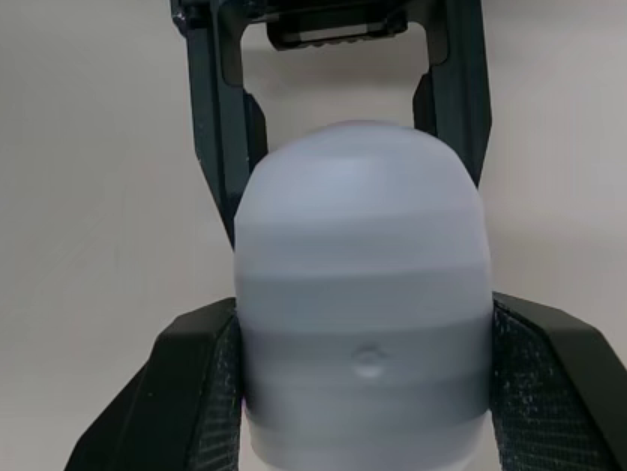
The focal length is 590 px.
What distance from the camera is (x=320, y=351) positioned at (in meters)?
0.08

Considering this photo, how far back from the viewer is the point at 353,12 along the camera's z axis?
6.40 inches

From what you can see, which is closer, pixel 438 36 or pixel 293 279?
pixel 293 279

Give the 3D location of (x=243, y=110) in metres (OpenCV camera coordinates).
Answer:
(-0.017, -0.031, 0.148)

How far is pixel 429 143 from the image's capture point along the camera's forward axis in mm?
100

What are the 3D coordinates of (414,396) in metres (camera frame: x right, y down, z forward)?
(0.015, 0.023, 0.084)

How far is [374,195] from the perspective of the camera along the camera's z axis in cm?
8.4

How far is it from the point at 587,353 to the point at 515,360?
12mm

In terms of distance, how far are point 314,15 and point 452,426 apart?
119mm

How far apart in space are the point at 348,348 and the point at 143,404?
0.098ft

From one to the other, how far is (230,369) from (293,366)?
0.01 metres

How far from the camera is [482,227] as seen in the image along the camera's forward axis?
3.82 inches

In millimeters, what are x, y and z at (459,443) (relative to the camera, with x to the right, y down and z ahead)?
(22, 32, 87)

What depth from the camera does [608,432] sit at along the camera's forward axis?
0.06 meters

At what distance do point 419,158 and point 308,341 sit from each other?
1.31 inches

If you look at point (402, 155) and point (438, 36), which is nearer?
point (402, 155)

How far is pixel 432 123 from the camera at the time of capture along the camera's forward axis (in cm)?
14.5

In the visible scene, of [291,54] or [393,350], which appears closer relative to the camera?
[393,350]

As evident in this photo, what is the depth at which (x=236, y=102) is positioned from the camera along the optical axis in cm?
14.8

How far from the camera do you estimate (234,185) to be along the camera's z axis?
145 mm

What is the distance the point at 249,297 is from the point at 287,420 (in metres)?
0.02
